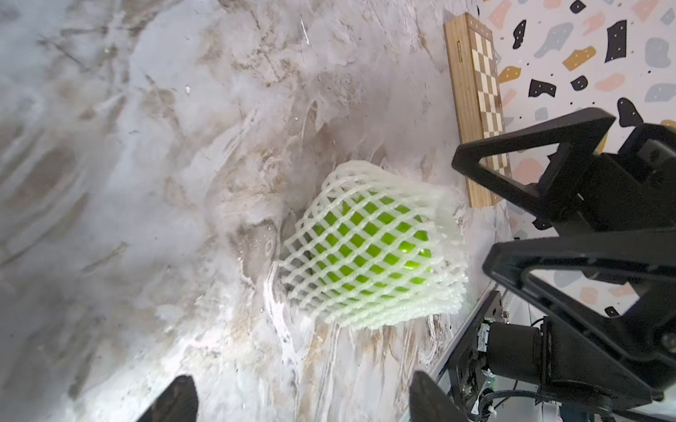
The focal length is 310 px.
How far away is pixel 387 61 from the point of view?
12.18 inches

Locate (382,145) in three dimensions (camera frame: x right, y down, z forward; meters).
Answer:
(0.039, -0.055, 0.289)

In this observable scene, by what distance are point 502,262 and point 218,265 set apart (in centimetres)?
12.9

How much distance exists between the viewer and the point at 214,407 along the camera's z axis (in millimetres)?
147

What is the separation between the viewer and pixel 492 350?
409 mm

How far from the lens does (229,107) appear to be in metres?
0.17

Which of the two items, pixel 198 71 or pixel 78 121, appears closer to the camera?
pixel 78 121

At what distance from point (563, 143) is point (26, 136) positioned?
0.26 meters

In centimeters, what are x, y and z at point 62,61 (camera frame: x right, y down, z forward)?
(-10.7, -5.4, 11.0)

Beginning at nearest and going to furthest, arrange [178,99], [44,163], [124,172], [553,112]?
[44,163]
[124,172]
[178,99]
[553,112]

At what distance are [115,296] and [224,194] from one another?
6.6 centimetres

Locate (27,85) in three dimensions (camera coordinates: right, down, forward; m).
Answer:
(-0.112, -0.043, 0.101)

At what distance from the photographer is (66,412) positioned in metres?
0.10

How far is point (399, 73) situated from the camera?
32.7cm

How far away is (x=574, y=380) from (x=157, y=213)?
0.42 meters

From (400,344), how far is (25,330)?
260 mm

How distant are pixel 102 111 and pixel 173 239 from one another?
2.29 inches

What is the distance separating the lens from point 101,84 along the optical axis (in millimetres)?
119

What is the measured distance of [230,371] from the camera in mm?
155

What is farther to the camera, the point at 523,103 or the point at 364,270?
the point at 523,103

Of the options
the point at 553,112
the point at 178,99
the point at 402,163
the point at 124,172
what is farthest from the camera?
the point at 553,112

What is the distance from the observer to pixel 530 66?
0.60 m

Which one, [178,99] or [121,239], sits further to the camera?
[178,99]
